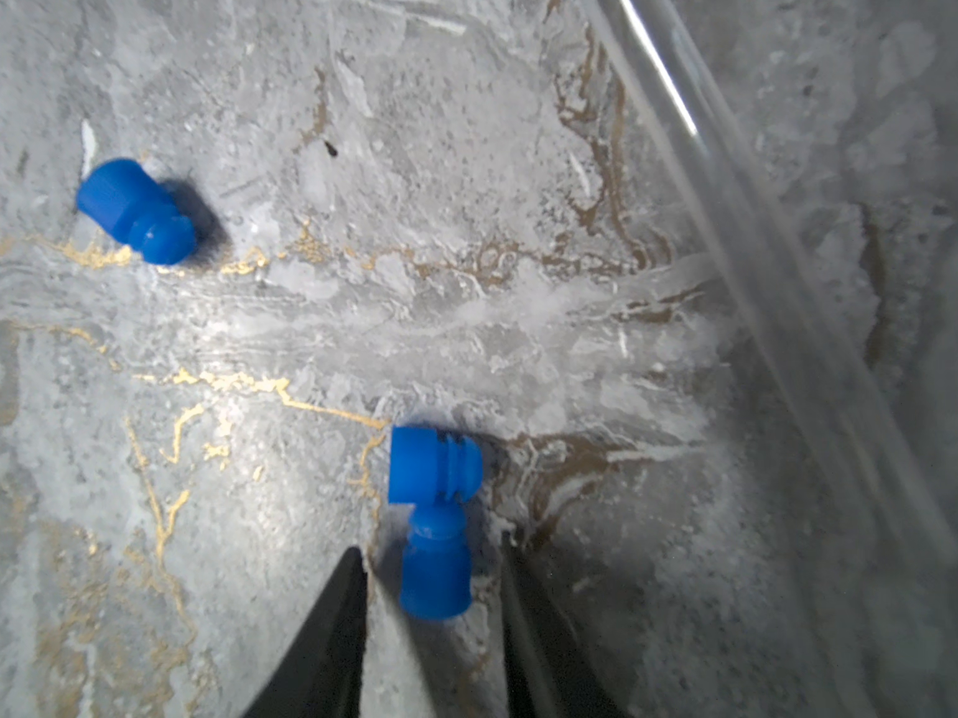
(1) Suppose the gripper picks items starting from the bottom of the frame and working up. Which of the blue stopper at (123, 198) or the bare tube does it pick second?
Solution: the blue stopper
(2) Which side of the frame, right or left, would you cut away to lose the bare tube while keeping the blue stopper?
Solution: right
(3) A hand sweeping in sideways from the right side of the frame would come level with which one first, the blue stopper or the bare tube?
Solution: the bare tube
